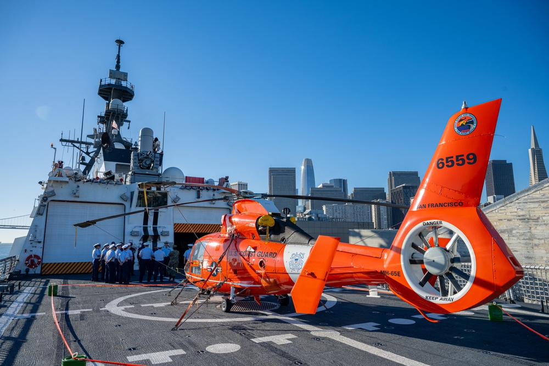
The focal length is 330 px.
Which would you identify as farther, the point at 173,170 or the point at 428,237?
the point at 173,170

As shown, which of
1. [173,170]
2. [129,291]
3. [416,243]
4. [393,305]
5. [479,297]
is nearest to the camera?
[479,297]

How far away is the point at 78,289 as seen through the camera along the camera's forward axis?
47.0 feet

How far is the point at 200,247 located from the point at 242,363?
6636 millimetres

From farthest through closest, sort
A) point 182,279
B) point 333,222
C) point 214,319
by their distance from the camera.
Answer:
1. point 333,222
2. point 182,279
3. point 214,319

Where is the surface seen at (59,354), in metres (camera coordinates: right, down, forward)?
(-4.29, 3.41, 6.49)

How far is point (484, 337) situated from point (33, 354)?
986cm

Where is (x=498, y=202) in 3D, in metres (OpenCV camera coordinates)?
(11.67, 1.00, 17.00)

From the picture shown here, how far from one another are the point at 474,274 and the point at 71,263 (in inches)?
853

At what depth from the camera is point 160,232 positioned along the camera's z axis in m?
21.9

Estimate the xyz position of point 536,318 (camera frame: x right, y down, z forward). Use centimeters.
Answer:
(772, 399, 959)

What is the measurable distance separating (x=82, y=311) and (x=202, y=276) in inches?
148

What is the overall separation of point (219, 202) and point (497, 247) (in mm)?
20719

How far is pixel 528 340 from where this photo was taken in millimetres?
7430

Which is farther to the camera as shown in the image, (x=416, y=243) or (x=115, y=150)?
(x=115, y=150)

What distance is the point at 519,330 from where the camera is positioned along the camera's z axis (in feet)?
27.2

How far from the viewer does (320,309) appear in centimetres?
1067

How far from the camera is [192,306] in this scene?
11219 mm

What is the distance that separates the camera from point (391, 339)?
24.6 feet

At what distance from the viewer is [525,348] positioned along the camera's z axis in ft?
22.6

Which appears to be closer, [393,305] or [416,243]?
[416,243]

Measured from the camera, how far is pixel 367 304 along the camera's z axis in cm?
1162

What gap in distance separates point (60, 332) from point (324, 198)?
23.3 feet
